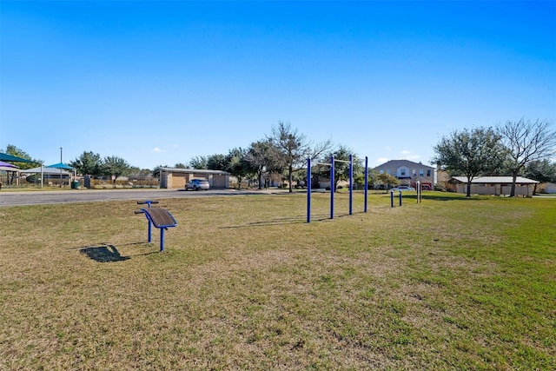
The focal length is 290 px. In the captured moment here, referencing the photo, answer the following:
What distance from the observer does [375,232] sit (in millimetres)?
8836

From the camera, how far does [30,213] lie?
33.7ft

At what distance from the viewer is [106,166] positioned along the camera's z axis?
4447 centimetres

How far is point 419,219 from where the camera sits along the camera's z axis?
40.1 feet

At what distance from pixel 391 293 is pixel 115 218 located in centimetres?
971

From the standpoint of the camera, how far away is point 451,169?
34344mm

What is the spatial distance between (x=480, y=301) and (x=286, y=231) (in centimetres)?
554

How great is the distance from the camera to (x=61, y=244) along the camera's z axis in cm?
659

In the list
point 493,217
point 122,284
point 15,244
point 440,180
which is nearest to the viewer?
point 122,284

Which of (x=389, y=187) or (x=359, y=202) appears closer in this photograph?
(x=359, y=202)

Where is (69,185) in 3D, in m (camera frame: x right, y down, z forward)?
(-25.30, 0.00, 35.56)

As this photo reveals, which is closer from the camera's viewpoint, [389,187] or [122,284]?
[122,284]

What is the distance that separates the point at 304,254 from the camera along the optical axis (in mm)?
6160

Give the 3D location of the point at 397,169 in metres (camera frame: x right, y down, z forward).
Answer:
(24.82, -3.25, 60.78)

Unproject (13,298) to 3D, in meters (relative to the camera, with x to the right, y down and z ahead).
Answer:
(-3.37, 1.44, 3.72)

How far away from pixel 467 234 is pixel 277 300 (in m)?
7.54

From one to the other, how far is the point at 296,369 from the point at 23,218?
11.1 metres

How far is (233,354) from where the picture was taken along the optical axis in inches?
104

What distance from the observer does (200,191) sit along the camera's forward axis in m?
29.4

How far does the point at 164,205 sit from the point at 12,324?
11070mm

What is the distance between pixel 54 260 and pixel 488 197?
126 feet

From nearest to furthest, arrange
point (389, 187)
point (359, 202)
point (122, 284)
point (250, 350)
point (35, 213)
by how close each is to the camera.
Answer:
point (250, 350), point (122, 284), point (35, 213), point (359, 202), point (389, 187)
